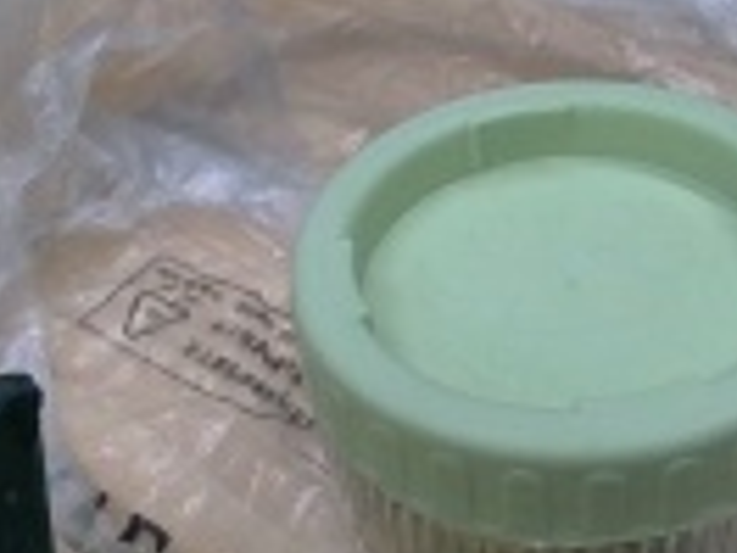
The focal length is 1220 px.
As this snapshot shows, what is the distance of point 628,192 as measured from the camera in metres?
0.187

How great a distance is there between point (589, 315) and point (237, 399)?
0.104 metres

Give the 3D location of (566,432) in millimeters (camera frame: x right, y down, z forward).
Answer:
(24, 19, 143)

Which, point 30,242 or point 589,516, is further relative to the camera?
point 30,242

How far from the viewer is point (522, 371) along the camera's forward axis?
16.3 cm

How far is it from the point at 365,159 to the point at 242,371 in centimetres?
8.4

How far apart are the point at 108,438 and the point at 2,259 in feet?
0.165

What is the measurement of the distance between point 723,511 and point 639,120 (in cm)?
6.8

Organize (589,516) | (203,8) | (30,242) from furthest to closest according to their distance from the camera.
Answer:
1. (203,8)
2. (30,242)
3. (589,516)

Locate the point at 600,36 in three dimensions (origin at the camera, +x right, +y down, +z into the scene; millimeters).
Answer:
(54, -56, 282)

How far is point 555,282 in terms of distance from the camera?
0.574 ft

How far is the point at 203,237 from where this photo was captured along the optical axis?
0.957 ft

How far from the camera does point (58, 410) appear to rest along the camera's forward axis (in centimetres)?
25.7

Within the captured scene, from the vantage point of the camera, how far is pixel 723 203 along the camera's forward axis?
180 mm

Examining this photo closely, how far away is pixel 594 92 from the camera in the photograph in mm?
195

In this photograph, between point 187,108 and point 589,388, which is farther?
point 187,108

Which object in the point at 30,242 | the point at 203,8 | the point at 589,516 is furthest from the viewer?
the point at 203,8

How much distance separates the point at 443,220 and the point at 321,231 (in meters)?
0.021

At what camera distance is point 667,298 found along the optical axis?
0.553ft

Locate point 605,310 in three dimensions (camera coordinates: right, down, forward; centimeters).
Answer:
(3.4, 0.5, 16.9)

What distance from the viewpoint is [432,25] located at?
31.0cm

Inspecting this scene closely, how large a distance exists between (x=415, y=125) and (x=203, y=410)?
8.8cm
